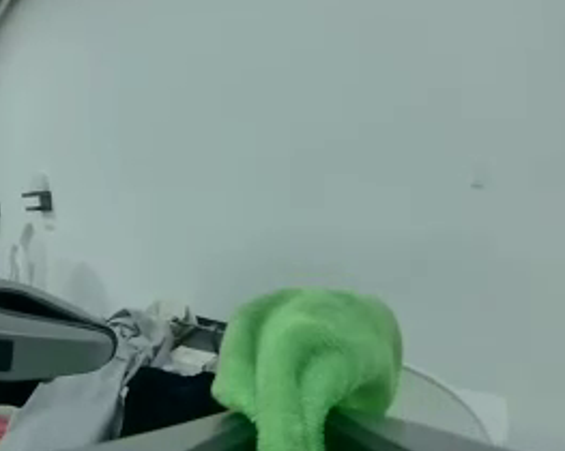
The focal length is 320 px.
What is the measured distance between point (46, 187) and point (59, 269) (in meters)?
0.405

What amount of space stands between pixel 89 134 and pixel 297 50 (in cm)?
92.5

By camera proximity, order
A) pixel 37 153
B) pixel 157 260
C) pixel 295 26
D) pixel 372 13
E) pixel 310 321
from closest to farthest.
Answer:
1. pixel 310 321
2. pixel 372 13
3. pixel 295 26
4. pixel 157 260
5. pixel 37 153

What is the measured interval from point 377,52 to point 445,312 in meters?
0.502

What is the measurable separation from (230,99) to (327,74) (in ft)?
0.836

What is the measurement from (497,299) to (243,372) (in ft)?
1.784

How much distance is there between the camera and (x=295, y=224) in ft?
2.265

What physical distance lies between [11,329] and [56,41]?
6.028 ft

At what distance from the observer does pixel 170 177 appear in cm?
89.7

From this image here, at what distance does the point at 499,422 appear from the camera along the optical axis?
1.233ft

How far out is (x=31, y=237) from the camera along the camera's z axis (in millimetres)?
1159

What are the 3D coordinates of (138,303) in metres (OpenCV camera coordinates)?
(-0.489, 0.260, 1.030)

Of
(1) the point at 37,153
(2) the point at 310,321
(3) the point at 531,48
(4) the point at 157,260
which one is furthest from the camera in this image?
(1) the point at 37,153

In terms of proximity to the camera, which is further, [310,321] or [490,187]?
[490,187]

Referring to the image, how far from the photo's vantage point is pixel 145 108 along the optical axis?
0.950 metres

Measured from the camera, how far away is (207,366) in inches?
25.12

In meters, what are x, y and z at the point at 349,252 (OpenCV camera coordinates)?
(0.132, 0.052, 0.628)

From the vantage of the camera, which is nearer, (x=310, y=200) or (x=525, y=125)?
(x=525, y=125)

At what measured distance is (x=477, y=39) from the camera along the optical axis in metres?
0.470

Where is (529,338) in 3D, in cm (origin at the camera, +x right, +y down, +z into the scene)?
(42.2, 18.8, 44.9)

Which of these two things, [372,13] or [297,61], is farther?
[297,61]

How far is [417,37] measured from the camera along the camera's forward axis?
1.726ft

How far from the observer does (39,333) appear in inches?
5.85
